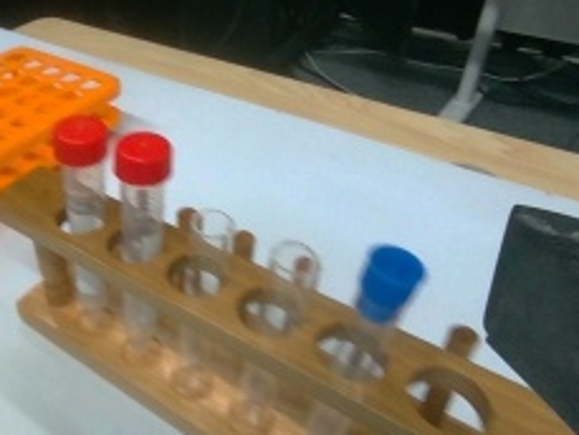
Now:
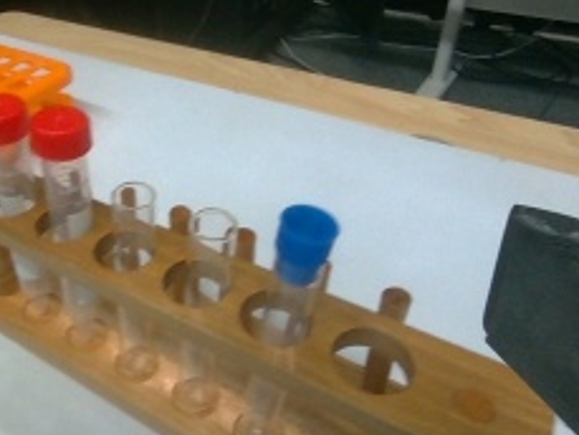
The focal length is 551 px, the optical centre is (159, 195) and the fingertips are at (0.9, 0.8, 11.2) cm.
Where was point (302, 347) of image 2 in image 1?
[377, 382]
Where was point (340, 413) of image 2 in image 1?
out of view
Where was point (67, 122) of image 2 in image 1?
[150, 149]
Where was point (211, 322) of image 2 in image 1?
[283, 351]
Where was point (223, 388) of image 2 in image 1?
[278, 412]
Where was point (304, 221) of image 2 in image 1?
[392, 262]
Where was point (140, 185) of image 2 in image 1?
[218, 213]
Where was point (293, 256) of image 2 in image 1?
[377, 295]
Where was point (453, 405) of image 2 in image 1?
out of view
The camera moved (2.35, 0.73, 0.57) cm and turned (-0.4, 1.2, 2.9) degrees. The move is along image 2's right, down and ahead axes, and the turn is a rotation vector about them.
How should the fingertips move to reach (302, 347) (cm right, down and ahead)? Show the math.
Same point in image 1: (377, 382)
Lens distortion: small
Without the rotation = (377, 382) rotated by (0.4, -1.2, -2.9) degrees = (372, 365)
Shift in x = 372 - 302 = 70 px
Pixels from centre = 372 - 159 = 213 px
Depth = (focal length * move right - pixels from centre * move ahead) / shift = (551 * 2.35 - 213 * 0.57) / 70 = (1294.85 - 121.41) / 70 = 1173.44 / 70 = 16.8 cm
Right of the camera = (x - centre x) * depth / focal length = (302 - 159) * 16.8 / 551 = 4.4 cm
Down from the camera = (y - centre y) * depth / focal length = (347 - 195) * 16.8 / 551 = 4.6 cm
From the fingertips = (right, down, depth) - fingertips = (4.4, 4.6, 16.8) - (0.9, 0.8, 11.2) = (3.5, 3.8, 5.6) cm
Between the fingers? no
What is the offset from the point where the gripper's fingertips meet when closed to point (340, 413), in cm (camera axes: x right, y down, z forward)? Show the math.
Same point in image 1: out of view, so can't triangulate
Depth ≈ 15.2 cm
Right of the camera = (x - centre x) * depth / focal length = (340 - 159) * 15.2 / 551 = 5.0 cm
Down from the camera = (y - centre y) * depth / focal length = (413 - 195) * 15.2 / 551 = 6.0 cm
From the fingertips = (right, down, depth) - fingertips = (5.0, 6.0, 15.2) - (0.9, 0.8, 11.2) = (4.1, 5.2, 4.0) cm
Between the fingers? no
